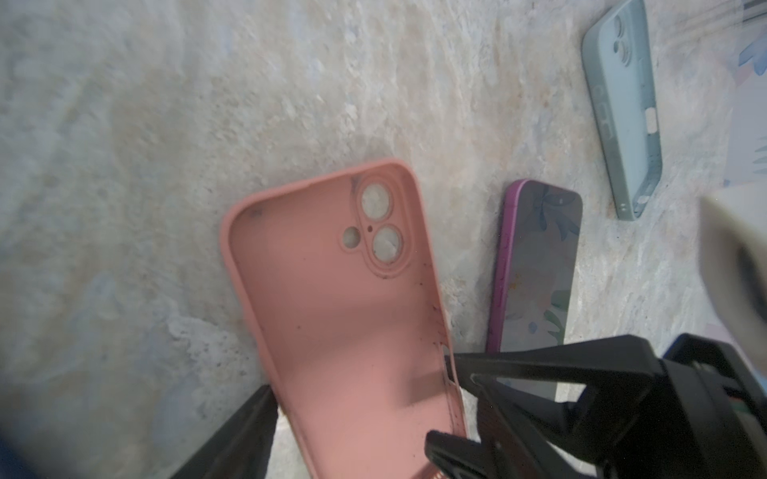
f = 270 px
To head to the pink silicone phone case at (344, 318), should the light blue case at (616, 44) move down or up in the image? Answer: Down.
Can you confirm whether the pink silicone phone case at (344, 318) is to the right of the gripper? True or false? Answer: False.
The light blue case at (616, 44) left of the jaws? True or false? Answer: False.
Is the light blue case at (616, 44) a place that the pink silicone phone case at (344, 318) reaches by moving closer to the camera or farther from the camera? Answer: Farther.
